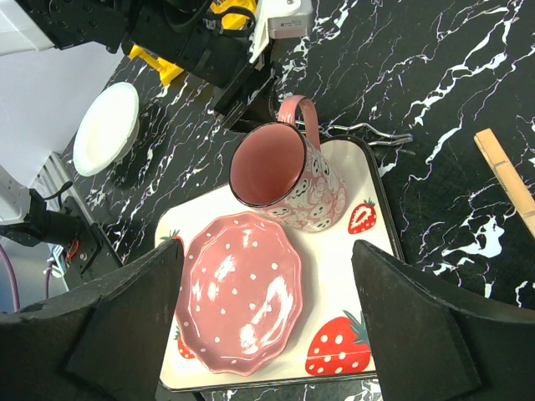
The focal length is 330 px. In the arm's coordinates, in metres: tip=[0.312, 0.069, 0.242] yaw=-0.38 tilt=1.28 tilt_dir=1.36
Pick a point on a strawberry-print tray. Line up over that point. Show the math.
Strawberry-print tray: at (328, 348)
Going straight down, the gripper lands at: (379, 291)
Offset right in the picture ≈ -0.061 m
Offset up in the picture ≈ -0.055 m
Picture right, in the arm's axes = (cos(yaw), sin(yaw)) = (cos(-0.38), sin(-0.38)) = (0.929, -0.371)
Picture up, in the arm's axes = (-sin(yaw), cos(yaw)) = (0.371, 0.929)
Move = offset right * picture right + offset up * picture up = -0.061 * (0.929, -0.371) + (-0.055) * (0.371, 0.929) = (-0.077, -0.028) m
Target = tip + move = (0.312, 0.069) + (-0.077, -0.028) = (0.235, 0.041) m
Distance to move = sqrt((-0.077)^2 + (-0.028)^2) = 0.082 m
Lined up to begin with (within 0.02 m)? 0.082 >= 0.02, so no
